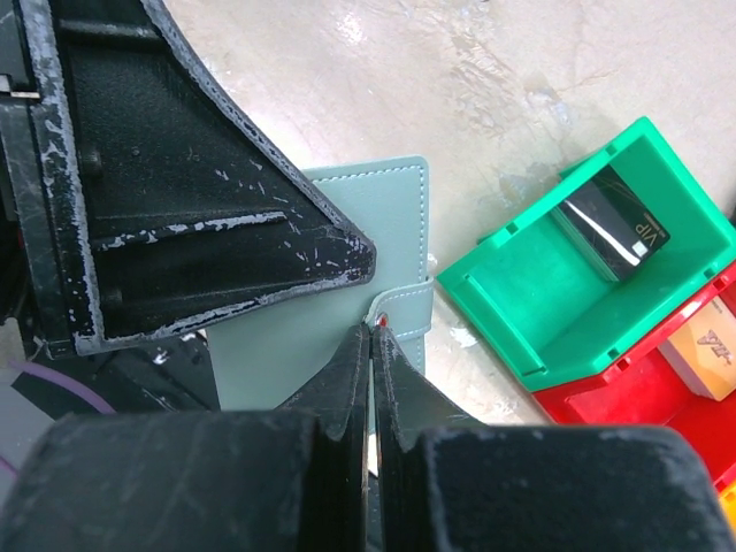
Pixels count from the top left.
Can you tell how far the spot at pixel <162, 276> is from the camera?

Its depth is about 11 centimeters.

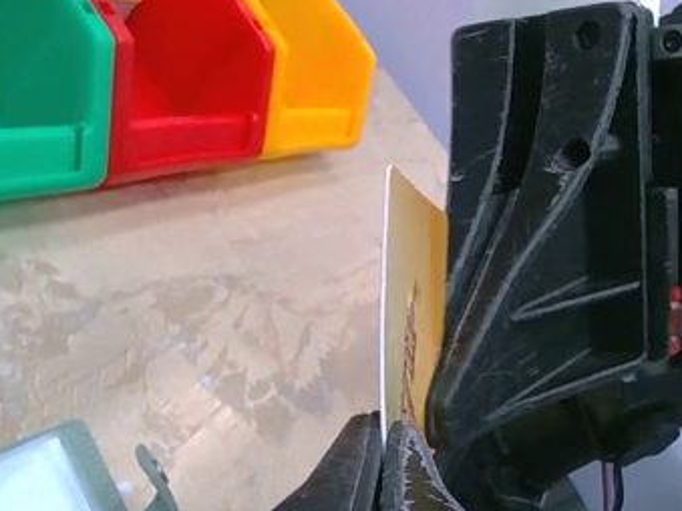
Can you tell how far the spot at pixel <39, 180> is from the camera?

Its depth is about 35 centimeters.

